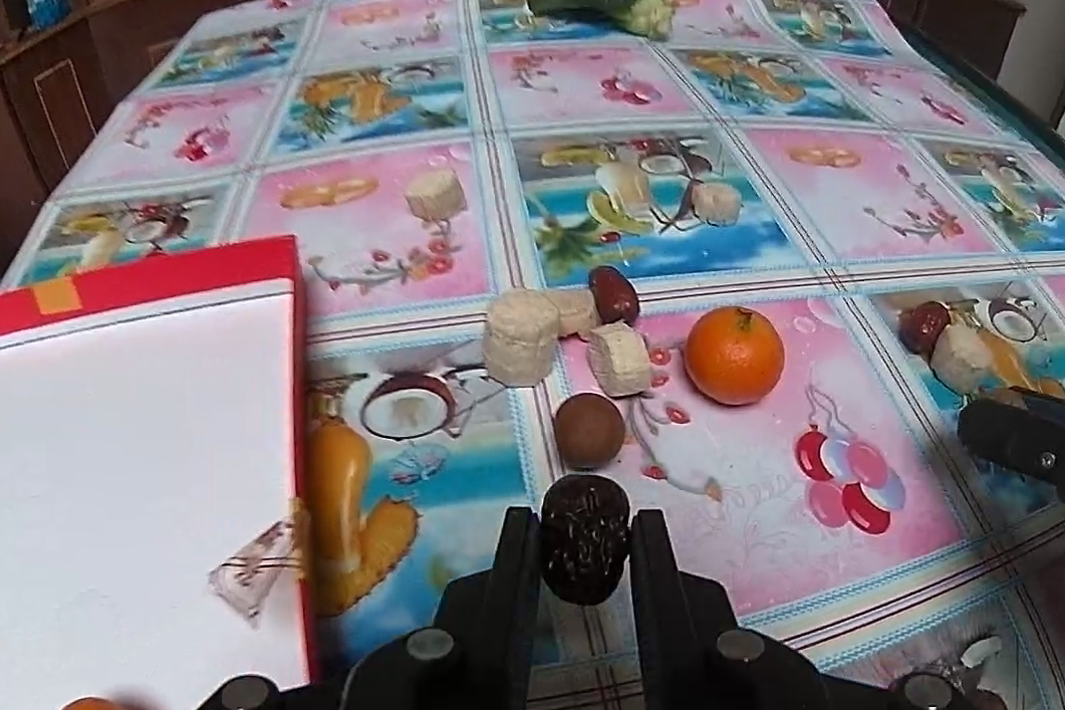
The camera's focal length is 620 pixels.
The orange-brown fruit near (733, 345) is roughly 3.4 cm across.
